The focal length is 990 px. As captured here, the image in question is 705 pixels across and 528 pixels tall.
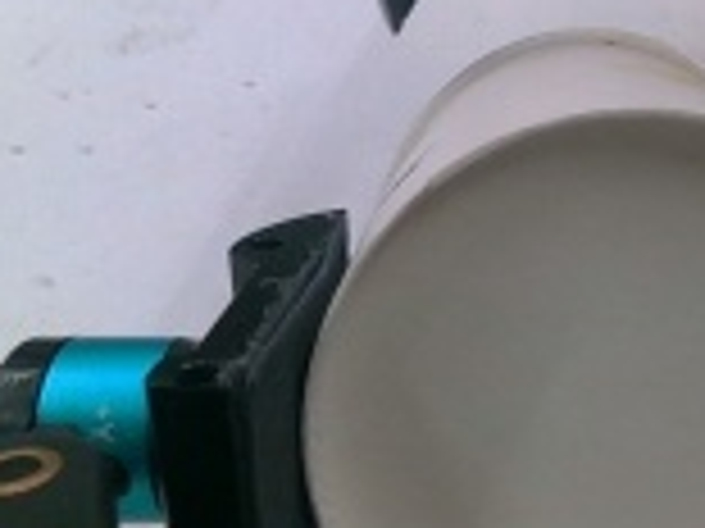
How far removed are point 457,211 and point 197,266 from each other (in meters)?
0.21

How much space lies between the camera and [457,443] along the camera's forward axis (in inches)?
3.23

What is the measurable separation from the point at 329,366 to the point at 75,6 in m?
0.32

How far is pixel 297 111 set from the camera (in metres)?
0.34

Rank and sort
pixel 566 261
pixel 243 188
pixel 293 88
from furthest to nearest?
pixel 293 88, pixel 243 188, pixel 566 261

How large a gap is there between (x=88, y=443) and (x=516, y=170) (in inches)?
1.49

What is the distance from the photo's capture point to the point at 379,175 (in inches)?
12.45

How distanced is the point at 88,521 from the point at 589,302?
4.0 centimetres

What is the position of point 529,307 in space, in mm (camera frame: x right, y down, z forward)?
(15, 4, 79)

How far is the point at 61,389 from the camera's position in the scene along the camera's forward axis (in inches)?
3.28

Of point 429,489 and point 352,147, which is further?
point 352,147

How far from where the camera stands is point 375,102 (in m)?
0.34

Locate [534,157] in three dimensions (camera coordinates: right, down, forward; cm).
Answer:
(1.5, -0.9, 7.8)

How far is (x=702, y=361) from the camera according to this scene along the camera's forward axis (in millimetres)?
78

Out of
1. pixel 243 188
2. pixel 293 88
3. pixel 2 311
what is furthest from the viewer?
pixel 293 88

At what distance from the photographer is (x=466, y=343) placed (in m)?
0.08

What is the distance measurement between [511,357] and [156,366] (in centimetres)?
2.8

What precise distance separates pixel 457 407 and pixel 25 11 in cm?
32.4

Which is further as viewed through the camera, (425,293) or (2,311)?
(2,311)

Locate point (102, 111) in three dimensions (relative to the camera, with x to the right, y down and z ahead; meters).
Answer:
(-0.077, -0.048, 0.329)

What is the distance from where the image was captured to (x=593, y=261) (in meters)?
0.08

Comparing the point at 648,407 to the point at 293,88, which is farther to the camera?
the point at 293,88

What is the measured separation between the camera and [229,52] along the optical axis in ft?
1.17
